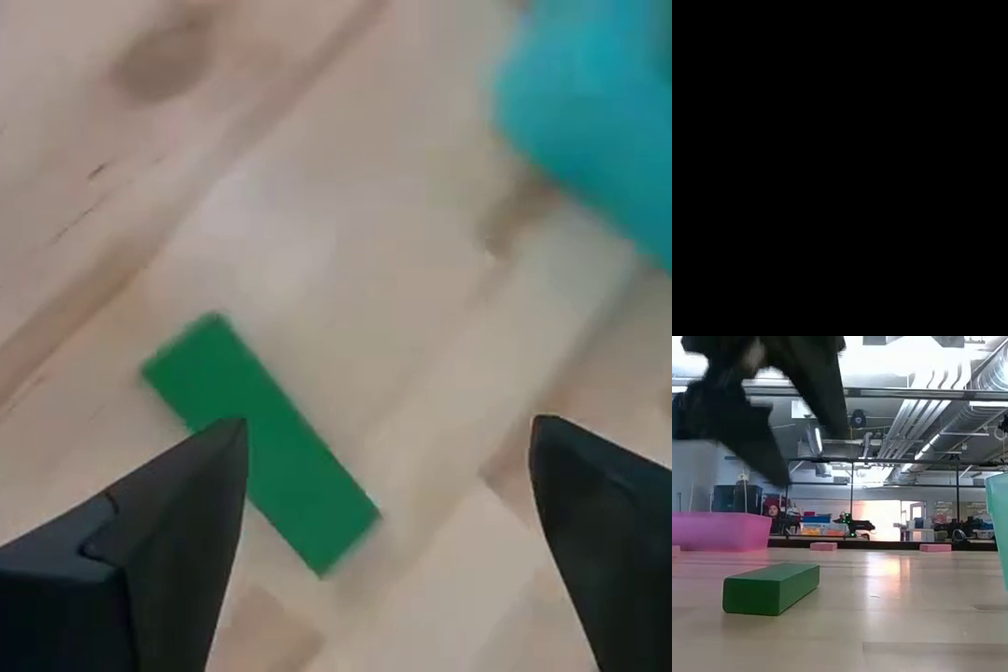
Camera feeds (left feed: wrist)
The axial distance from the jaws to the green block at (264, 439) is 5 centimetres.
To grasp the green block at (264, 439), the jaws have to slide left.
